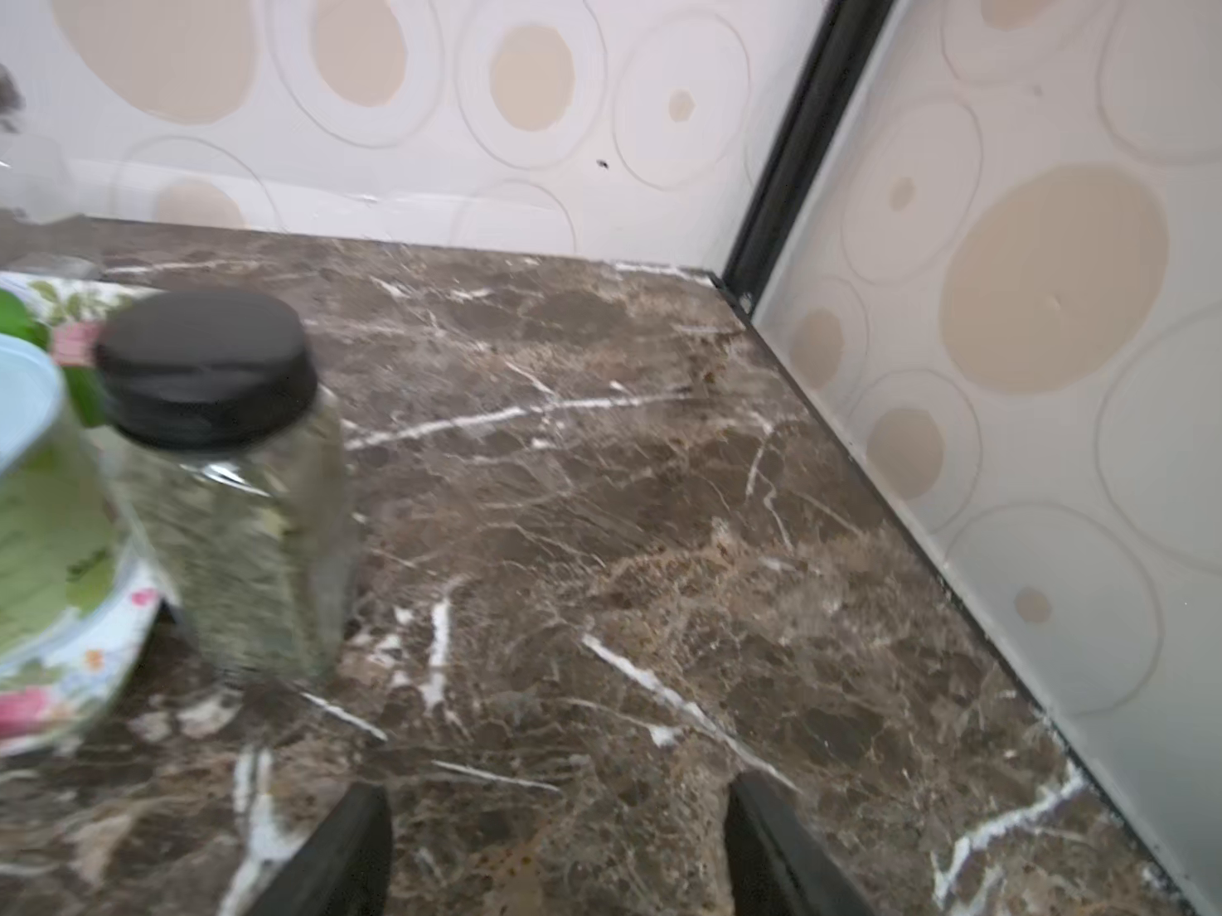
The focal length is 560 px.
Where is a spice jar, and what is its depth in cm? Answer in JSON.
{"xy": [227, 461], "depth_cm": 11.8}
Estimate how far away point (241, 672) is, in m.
0.17
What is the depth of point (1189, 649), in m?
0.23
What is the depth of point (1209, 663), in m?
0.23
